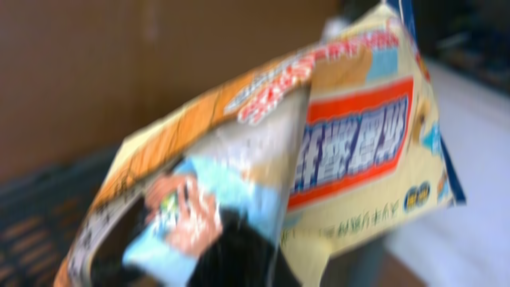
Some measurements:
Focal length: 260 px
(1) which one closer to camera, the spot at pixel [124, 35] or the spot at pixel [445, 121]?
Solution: The spot at pixel [124, 35].
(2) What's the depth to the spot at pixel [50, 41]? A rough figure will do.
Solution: 0.26 m.
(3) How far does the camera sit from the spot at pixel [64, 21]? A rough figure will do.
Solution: 0.26 m.
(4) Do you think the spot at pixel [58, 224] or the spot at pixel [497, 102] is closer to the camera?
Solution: The spot at pixel [58, 224].
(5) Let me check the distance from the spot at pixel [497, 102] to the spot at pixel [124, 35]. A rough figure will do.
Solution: 0.60 m.
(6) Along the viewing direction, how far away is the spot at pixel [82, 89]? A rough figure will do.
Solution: 0.30 m.
